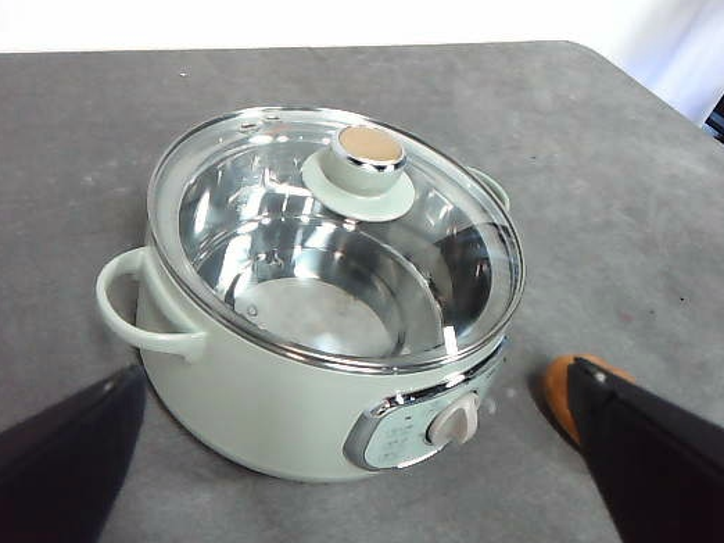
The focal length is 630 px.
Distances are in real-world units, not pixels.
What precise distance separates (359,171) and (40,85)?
0.472 m

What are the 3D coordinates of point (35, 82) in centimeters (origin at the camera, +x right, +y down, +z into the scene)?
(-34.2, -19.8, 65.6)

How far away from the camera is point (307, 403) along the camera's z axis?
335 millimetres

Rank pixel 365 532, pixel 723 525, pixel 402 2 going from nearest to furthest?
pixel 723 525
pixel 365 532
pixel 402 2

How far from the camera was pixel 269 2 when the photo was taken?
2.605 feet

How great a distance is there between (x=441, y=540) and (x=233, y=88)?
0.538 m

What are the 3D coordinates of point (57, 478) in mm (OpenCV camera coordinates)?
(-47, 32, 99)

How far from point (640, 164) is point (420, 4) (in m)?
0.382

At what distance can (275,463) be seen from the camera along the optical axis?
37.4 cm

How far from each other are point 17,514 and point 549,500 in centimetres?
42.7

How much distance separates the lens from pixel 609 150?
33.29 inches

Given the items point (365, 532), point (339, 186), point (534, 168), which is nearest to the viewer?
point (339, 186)

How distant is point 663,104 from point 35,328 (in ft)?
3.110

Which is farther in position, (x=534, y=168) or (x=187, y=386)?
(x=534, y=168)

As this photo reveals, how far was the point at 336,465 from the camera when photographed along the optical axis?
37.6 centimetres

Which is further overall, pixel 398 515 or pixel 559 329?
pixel 559 329

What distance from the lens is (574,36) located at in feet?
3.688

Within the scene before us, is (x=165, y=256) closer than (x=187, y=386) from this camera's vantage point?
Yes

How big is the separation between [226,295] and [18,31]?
0.443 metres

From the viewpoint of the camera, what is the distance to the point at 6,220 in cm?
51.5

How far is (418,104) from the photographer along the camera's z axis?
2.662ft

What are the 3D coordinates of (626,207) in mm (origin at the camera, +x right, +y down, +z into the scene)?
(315, -76, 756)

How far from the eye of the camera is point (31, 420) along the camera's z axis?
0.104 meters
